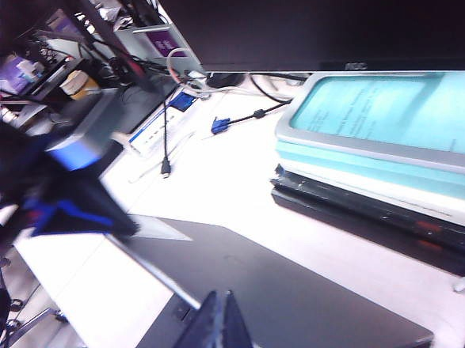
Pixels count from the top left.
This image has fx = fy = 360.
How far is the black monitor seen at [353, 67] beyond where the jaws currently end, along the gripper axis in inches? Tell me briefly. Answer: About 12.1 in, forward only.
Looking at the gripper, is the black monitor seen at [353, 67] off to its left or its right? Tell me briefly. Answer: My answer: right.
How much do the fingers need to go left or right to get in line with the teal sheet seen at [395, 111] in inches? Tell me briefly. Answer: Something like 6.6 in right.
